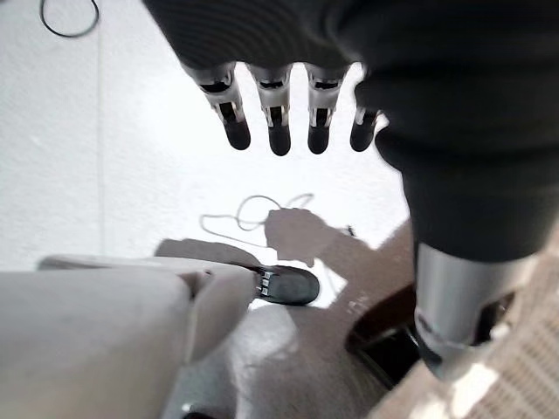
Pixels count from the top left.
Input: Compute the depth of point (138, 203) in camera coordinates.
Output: About 53.8 cm
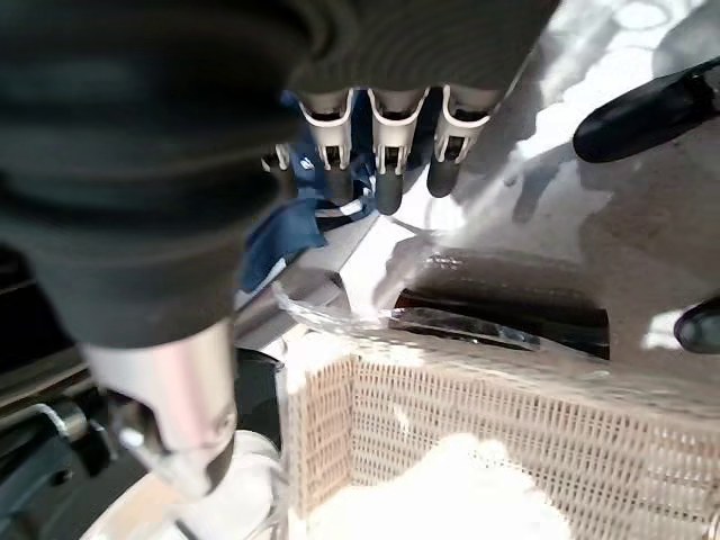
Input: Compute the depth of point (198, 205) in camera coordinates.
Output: About 5.7 cm
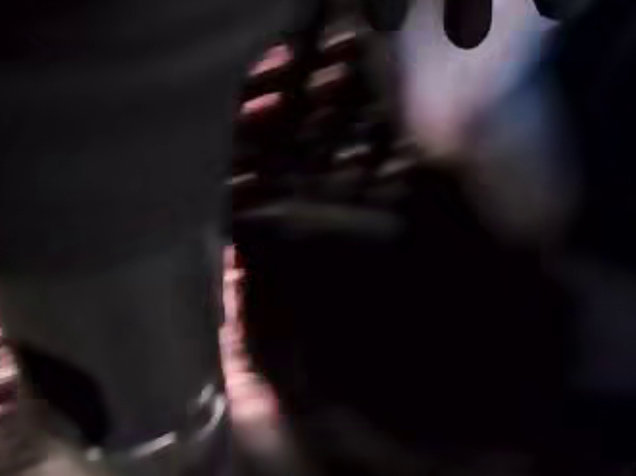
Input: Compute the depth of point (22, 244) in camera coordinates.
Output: About 7.0 cm
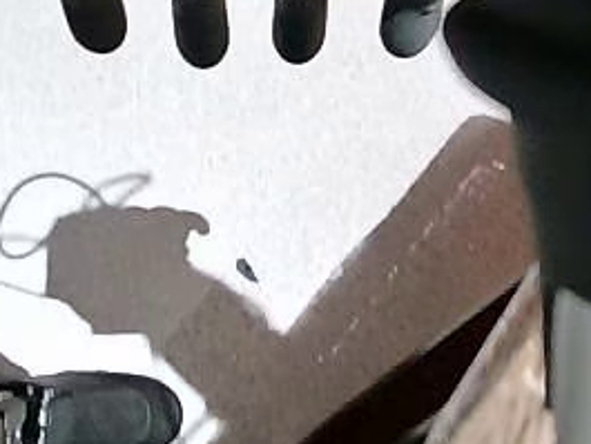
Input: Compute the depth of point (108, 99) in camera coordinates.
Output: About 58.1 cm
